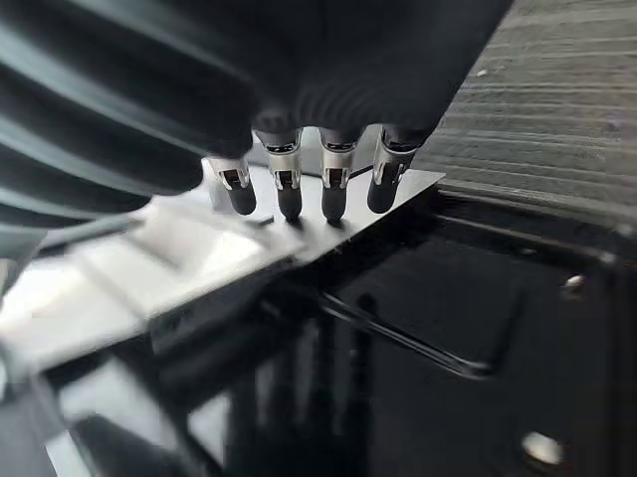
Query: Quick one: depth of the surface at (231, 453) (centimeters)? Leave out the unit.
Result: 11.0
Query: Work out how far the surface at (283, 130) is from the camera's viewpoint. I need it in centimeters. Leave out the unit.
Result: 8.0
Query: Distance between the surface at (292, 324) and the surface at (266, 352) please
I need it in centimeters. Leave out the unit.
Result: 2.0
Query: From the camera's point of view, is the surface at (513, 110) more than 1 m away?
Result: no
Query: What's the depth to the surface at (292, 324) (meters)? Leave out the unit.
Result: 0.165
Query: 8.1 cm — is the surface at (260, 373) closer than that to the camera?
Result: no
